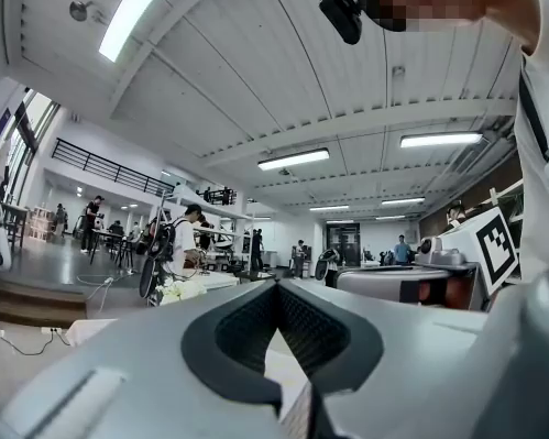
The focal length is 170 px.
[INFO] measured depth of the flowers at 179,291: 0.443m.
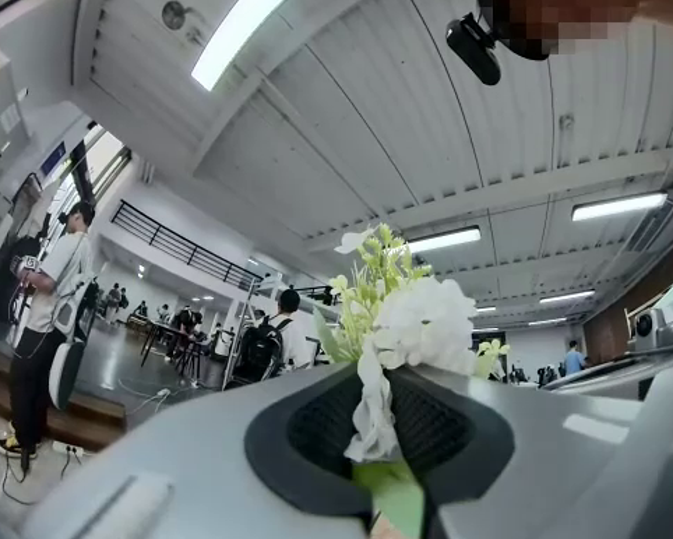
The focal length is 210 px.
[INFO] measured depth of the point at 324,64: 1.141m.
